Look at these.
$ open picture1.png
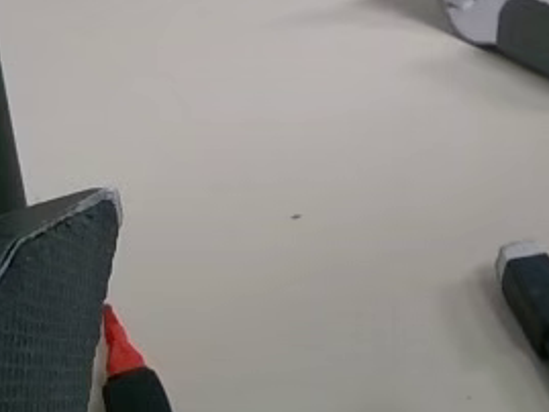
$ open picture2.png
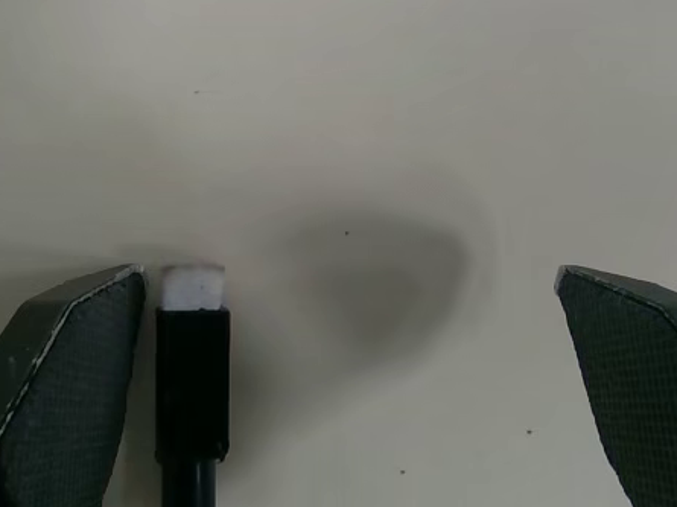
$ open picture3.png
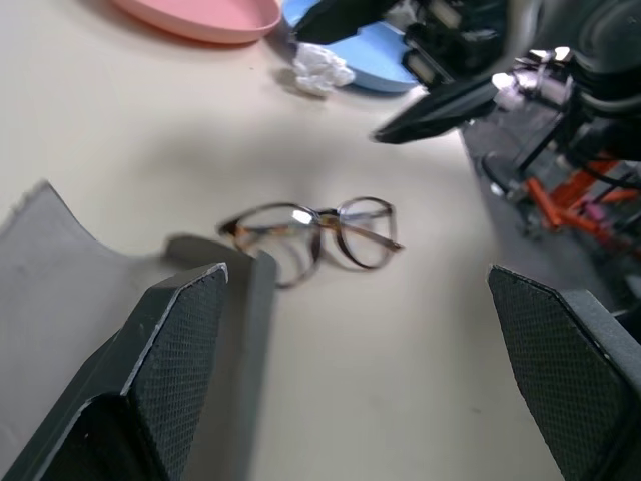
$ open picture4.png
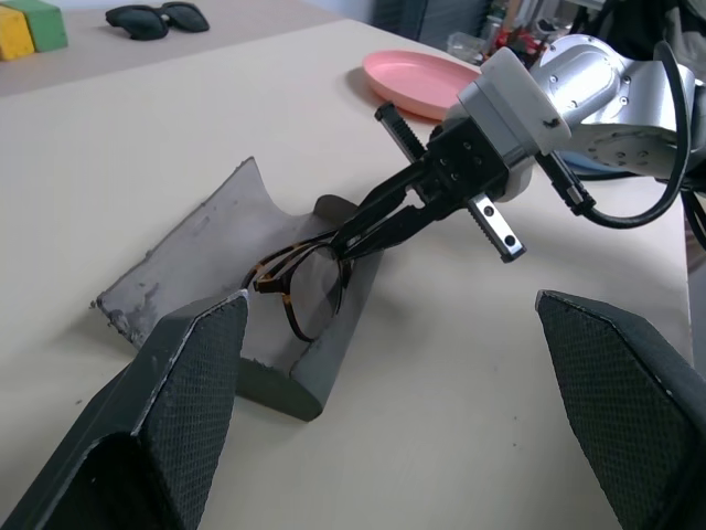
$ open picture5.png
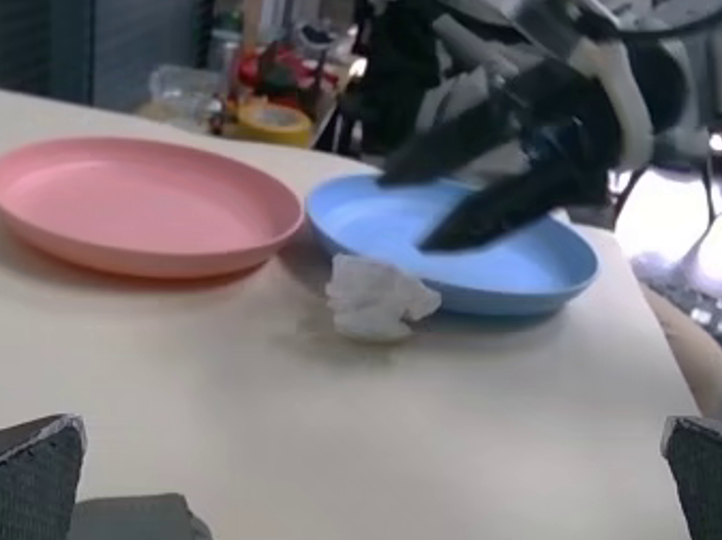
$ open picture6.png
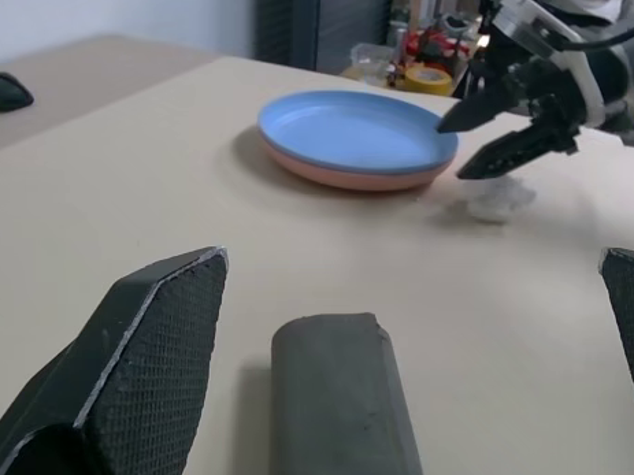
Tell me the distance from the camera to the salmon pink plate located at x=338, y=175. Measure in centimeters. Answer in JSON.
{"result_cm": 45.0}
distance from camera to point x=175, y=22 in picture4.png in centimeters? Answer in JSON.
{"result_cm": 59.5}
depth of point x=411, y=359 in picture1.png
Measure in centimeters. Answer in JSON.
{"result_cm": 18.1}
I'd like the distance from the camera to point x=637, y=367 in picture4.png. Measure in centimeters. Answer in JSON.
{"result_cm": 6.7}
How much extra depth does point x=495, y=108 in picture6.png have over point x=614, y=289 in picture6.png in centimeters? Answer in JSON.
{"result_cm": 33.0}
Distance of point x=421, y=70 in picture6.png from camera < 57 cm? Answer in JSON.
{"result": false}
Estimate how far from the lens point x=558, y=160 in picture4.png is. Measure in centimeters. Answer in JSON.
{"result_cm": 22.9}
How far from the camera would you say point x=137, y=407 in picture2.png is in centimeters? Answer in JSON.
{"result_cm": 10.3}
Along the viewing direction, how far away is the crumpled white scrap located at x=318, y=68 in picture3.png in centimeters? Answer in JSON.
{"result_cm": 38.7}
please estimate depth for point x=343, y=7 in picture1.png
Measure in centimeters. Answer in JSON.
{"result_cm": 35.6}
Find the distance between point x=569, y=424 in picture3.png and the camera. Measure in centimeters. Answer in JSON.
{"result_cm": 7.0}
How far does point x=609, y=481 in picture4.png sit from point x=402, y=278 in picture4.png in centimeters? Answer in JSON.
{"result_cm": 22.7}
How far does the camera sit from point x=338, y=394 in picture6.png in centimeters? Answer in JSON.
{"result_cm": 23.8}
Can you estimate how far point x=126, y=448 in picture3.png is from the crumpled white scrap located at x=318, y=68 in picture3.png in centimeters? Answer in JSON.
{"result_cm": 38.6}
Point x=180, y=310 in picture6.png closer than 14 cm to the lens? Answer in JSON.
{"result": true}
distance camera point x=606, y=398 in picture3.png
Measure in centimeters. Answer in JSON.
{"result_cm": 6.1}
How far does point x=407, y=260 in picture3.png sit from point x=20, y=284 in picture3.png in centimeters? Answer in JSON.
{"result_cm": 22.2}
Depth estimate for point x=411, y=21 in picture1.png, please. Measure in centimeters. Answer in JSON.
{"result_cm": 34.2}
